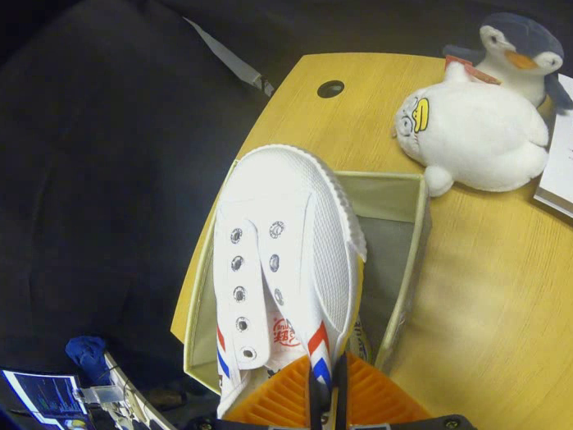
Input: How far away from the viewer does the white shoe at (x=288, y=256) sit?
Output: 12.2 cm
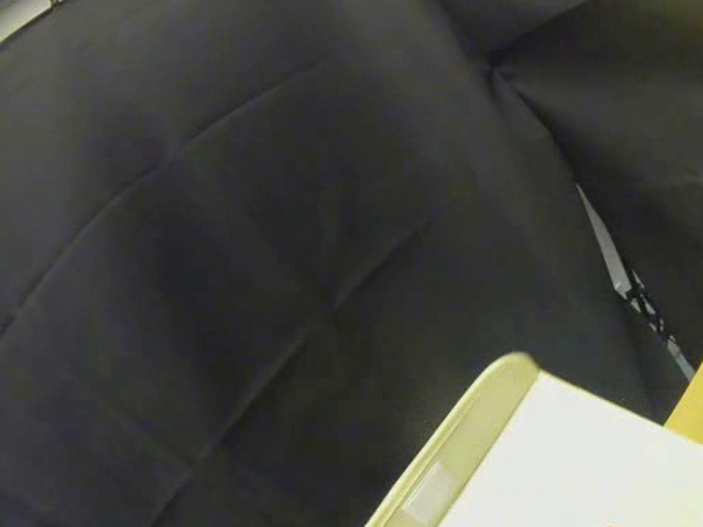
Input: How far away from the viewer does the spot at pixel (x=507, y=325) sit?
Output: 79.4 cm
